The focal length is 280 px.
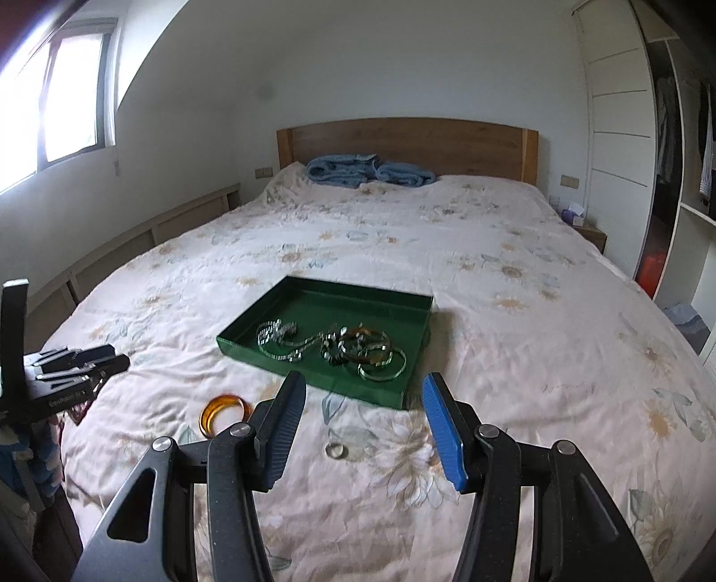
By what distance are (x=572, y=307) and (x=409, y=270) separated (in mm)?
380

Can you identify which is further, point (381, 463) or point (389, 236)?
point (389, 236)

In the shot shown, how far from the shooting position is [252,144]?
1.818 metres

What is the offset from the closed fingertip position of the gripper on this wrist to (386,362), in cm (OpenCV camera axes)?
(3.0, 4.4, 24.9)

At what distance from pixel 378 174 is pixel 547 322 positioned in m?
1.306

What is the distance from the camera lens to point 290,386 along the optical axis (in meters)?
0.100

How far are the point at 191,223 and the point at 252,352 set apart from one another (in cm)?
173.9

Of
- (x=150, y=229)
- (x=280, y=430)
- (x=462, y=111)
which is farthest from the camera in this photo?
(x=462, y=111)

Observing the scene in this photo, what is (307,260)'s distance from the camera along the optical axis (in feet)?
2.292

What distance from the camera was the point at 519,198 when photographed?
1.217m

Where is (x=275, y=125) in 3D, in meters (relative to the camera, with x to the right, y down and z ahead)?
(-0.681, -1.375, 1.713)

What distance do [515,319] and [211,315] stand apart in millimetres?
580

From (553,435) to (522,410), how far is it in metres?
0.055

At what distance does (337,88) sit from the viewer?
1503 mm

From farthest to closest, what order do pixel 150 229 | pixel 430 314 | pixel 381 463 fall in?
pixel 150 229 → pixel 430 314 → pixel 381 463

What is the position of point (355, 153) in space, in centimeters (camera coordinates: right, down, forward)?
(-6.3, -104.0, 169.4)

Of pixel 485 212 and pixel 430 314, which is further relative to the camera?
pixel 485 212

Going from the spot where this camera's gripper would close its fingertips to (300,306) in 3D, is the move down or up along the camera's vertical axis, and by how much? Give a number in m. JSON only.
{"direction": "up", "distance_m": 0.034}

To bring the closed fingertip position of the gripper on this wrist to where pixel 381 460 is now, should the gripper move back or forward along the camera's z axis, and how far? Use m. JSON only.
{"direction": "forward", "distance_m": 0.127}

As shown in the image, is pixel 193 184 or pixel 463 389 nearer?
pixel 463 389

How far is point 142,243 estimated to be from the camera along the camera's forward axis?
1.218 m

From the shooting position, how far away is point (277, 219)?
3.722 feet

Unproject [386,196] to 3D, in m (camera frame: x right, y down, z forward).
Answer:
(0.119, -0.569, 1.372)

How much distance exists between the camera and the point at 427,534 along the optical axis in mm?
184

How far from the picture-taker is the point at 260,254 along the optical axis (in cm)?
76.1

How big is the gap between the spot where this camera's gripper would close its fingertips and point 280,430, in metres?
0.059

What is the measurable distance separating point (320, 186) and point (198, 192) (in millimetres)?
948
